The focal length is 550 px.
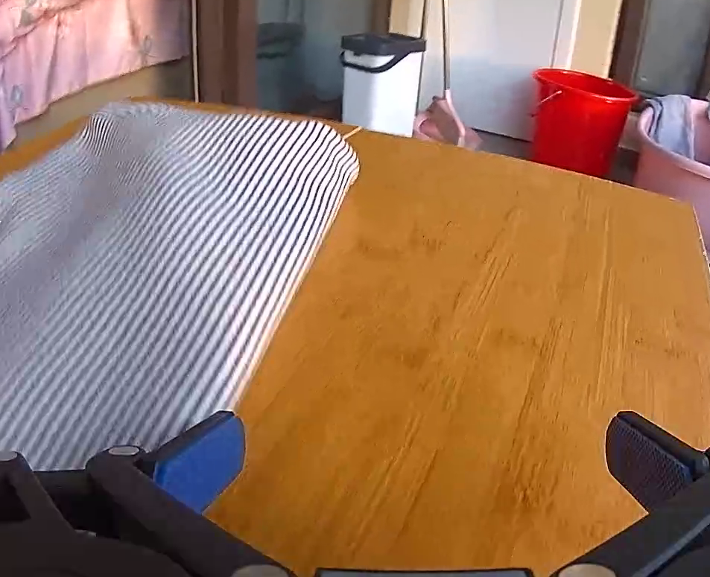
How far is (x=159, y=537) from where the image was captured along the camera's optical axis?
0.066m

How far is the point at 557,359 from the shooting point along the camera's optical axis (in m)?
0.215

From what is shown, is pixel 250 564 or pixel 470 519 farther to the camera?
pixel 470 519

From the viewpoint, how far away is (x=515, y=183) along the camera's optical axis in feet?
1.174

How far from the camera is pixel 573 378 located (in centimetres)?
20.6

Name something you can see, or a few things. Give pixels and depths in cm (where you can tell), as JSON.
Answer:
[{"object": "table", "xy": [492, 301], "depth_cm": 24.8}, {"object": "pink cover", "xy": [74, 11], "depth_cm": 132.1}, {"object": "garment", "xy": [68, 265]}]

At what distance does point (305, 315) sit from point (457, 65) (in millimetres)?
1858

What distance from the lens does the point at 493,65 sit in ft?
5.941

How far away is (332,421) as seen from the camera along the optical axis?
0.615 ft

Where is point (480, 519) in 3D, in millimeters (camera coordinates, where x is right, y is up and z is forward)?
(36, -70, 153)

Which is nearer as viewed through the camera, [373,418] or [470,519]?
[470,519]

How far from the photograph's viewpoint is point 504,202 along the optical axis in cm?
33.5

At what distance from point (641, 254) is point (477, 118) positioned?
1774mm

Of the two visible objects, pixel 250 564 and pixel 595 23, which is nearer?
pixel 250 564

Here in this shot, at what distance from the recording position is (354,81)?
1536mm

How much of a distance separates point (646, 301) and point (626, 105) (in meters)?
1.466

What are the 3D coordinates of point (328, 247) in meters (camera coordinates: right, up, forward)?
(-0.014, 0.021, 0.284)

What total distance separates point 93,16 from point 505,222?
1600 mm
